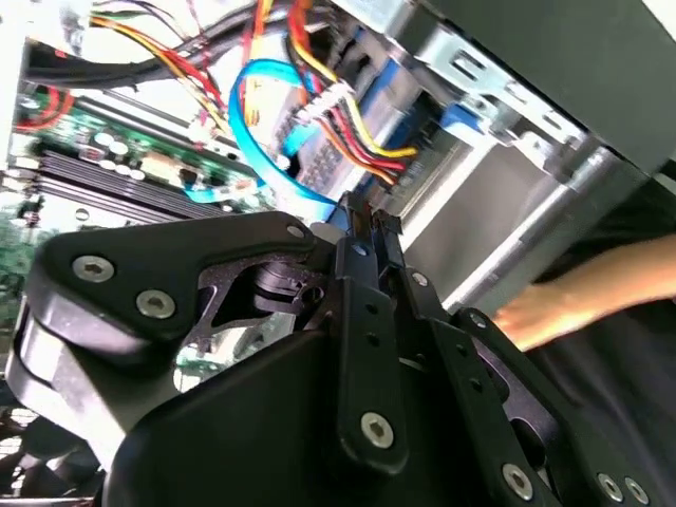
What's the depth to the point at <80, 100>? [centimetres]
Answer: 26.5 centimetres
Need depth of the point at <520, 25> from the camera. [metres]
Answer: 0.127 metres
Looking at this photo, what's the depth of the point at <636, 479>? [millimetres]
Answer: 84 millimetres
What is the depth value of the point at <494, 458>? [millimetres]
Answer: 68 millimetres
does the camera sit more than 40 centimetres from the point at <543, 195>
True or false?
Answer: false
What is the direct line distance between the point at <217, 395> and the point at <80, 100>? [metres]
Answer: 0.275 metres
